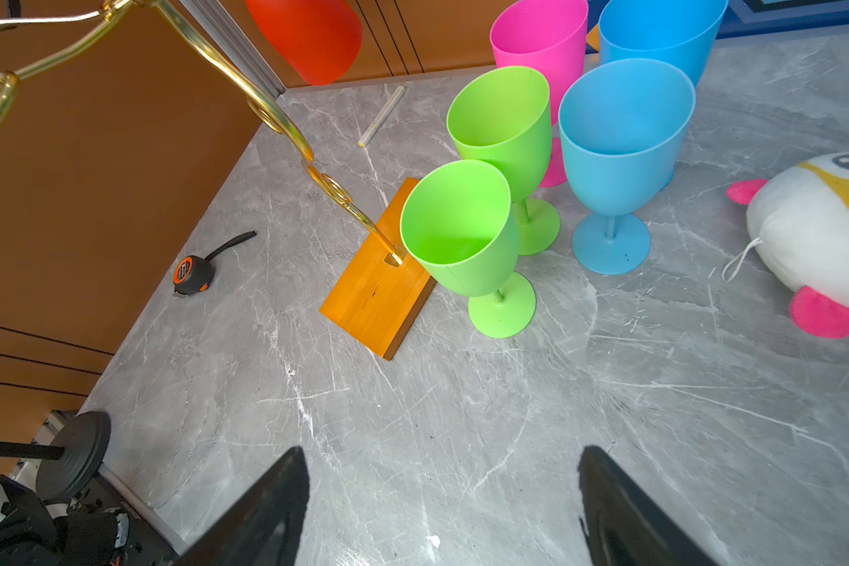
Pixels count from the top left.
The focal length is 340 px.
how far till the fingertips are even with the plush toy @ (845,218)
approx. 0.157 meters

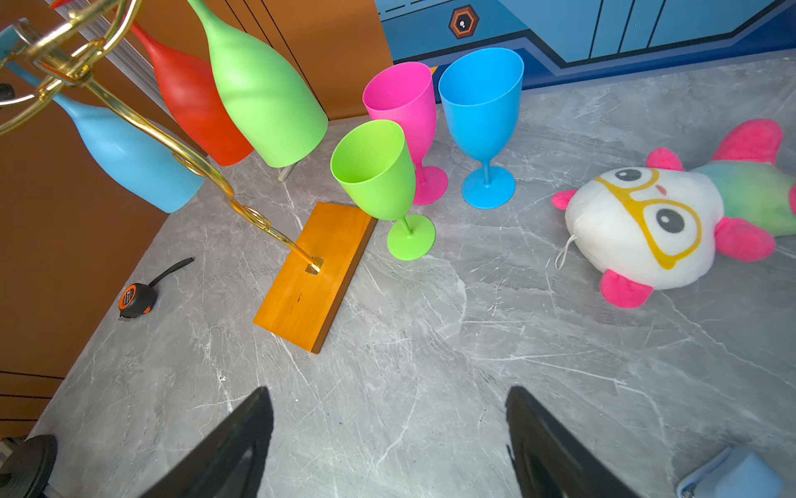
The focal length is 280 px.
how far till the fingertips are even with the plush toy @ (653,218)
approx. 0.164 meters

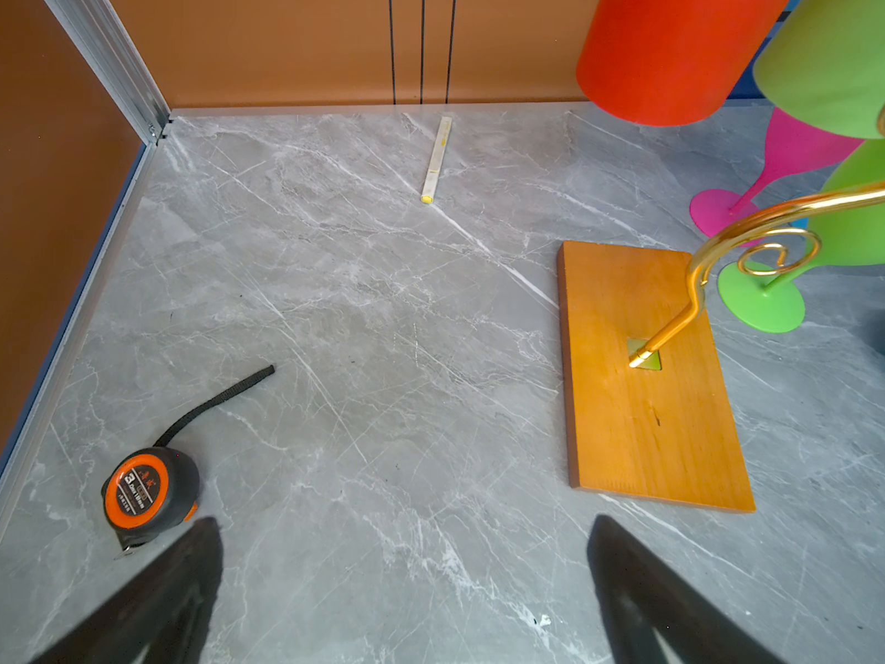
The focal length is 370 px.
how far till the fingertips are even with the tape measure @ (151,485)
approx. 0.126 meters

